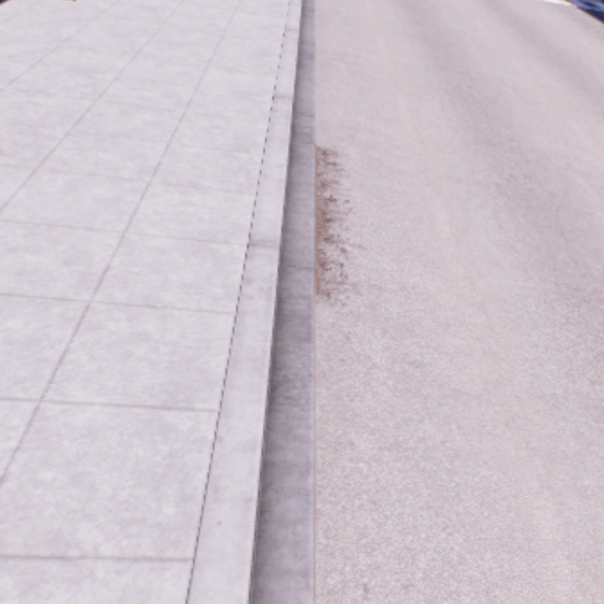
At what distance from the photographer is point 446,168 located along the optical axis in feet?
31.5

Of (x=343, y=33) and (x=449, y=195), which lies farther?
(x=343, y=33)

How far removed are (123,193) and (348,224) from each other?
2.67 metres

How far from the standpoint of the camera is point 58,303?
5.31 m

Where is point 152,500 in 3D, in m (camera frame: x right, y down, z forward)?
(-0.94, 1.28, 3.67)

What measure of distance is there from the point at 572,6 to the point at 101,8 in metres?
22.5

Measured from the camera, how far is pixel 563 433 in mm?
4760

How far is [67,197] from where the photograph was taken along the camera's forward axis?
273 inches

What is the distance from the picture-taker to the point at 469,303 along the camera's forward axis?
6.37 metres

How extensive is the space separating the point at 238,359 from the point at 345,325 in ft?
4.61

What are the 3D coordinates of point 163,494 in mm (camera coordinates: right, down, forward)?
(-886, 1262, 3708)

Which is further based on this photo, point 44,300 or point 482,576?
point 44,300

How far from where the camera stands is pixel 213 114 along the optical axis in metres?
9.59

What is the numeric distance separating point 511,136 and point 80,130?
7549 millimetres

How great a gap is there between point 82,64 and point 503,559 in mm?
10342

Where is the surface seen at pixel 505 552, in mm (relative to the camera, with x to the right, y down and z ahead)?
(1444, 1779, 3735)

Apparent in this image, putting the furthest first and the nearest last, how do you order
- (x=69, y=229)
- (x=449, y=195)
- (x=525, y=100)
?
1. (x=525, y=100)
2. (x=449, y=195)
3. (x=69, y=229)

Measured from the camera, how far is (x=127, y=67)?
1097cm

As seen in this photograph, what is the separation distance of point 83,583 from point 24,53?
10.1 m

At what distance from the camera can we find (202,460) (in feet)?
13.0

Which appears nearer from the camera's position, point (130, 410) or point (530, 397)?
point (130, 410)

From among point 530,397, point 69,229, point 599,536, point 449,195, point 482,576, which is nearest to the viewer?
point 482,576

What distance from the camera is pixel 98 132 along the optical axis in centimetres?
852
